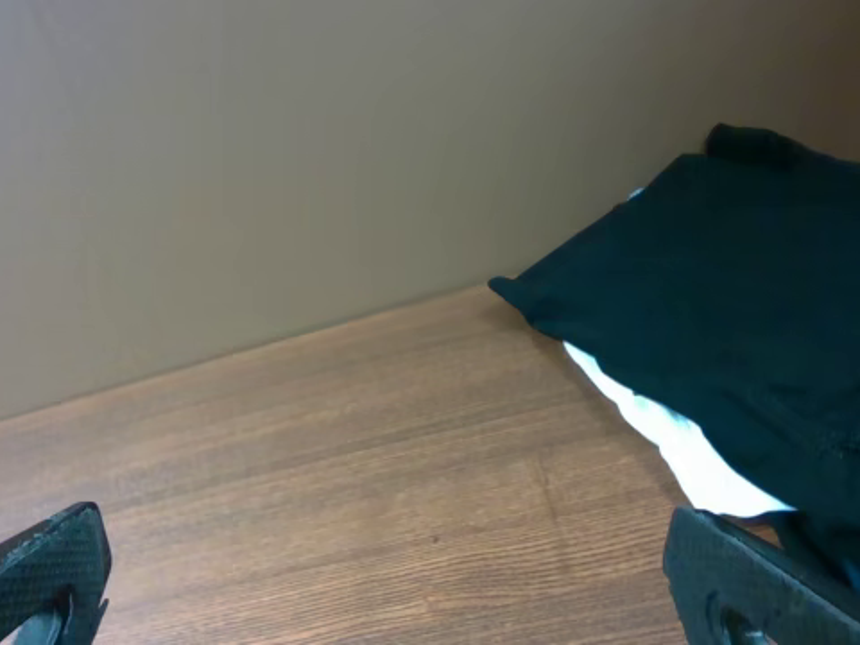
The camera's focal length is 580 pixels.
<question>Side of the dark fabric at (765, 289) with respect to the end effector: left or right?</question>
<answer>right</answer>
<question>If the gripper moves 0.2 m in the direction it points, is it still short of the dark fabric at (765, 289), or not? (Y/N)</question>
<answer>Y</answer>
